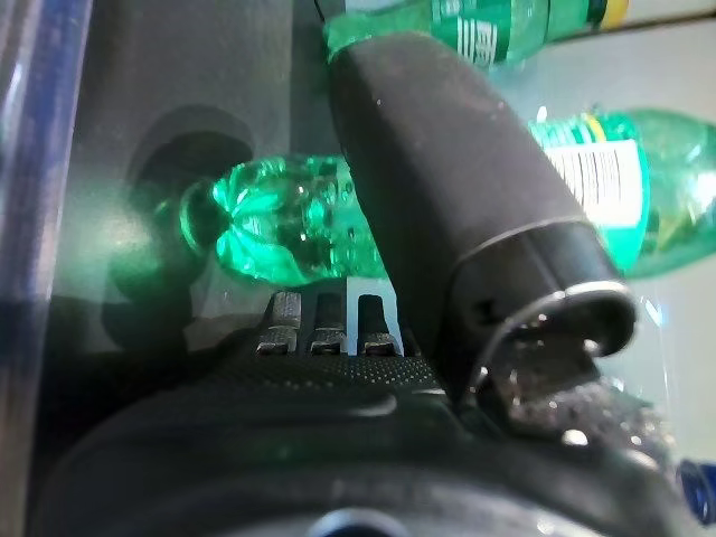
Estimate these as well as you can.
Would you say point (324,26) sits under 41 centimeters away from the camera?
yes
